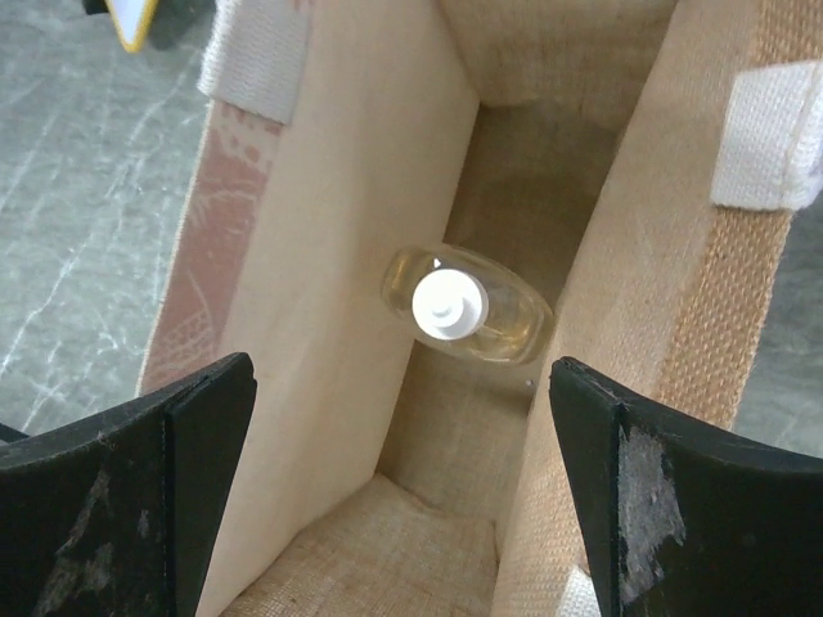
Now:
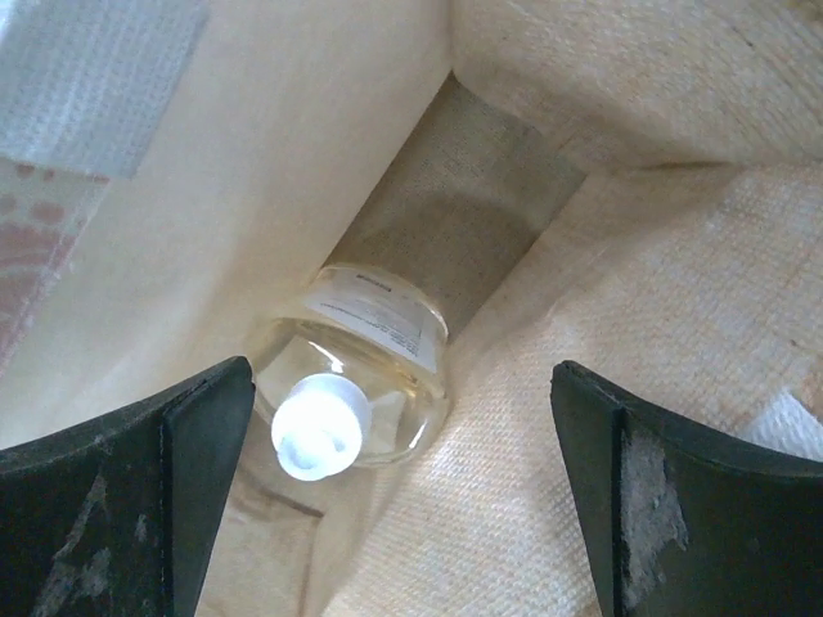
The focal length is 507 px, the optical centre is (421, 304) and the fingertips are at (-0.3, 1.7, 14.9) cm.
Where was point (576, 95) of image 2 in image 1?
[560, 35]
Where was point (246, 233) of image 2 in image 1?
[361, 202]
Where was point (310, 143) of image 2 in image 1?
[389, 148]
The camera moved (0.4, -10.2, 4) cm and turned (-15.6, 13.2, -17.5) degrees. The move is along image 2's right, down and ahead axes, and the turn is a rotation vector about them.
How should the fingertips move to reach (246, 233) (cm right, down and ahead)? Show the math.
Match in image 1: (361, 202)
Lens distortion: small
Without the rotation = (361, 202) rotated by (15.6, -13.2, 17.5) degrees = (288, 2)
Disparity in y = 2 - 233 = -231 px
Pixels from centre = 2 - 304 = -302 px
Depth = (focal length * move down - pixels from centre * move ahead) / disparity = (507 * (-10.2) - (-302) * 4) / (-231) = (-5171.4 - (-1208)) / (-231) = -3963.4 / (-231) = 17.2 cm
Right of the camera = (x - centre x) * depth / focal length = (246 - 421) * 17.2 / 507 = -5.9 cm
Down from the camera = (y - centre y) * depth / focal length = (233 - 304) * 17.2 / 507 = -2.4 cm
From the fingertips = (right, down, depth) - fingertips = (-5.9, -2.4, 17.2) - (-0.3, 1.7, 14.9) = (-5.6, -4.1, 2.3) cm
Would closing now pinch that exact spot? no
